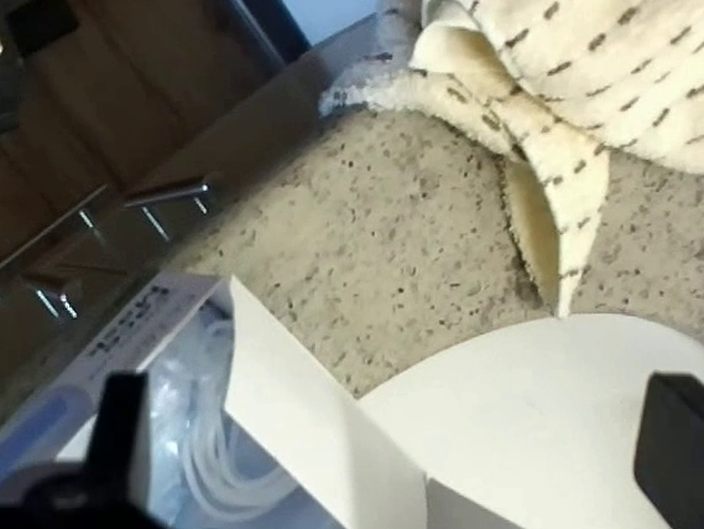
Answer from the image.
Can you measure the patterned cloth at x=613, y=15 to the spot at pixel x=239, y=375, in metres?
About 0.245 metres.
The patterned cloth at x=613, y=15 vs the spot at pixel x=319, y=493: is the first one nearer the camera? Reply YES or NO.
NO.
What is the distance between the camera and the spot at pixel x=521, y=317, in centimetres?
About 42.7 centimetres.
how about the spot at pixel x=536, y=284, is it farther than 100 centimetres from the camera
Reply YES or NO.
NO.
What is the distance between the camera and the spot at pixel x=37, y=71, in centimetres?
About 110.0 centimetres.
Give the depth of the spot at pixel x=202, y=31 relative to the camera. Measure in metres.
About 1.201 metres.
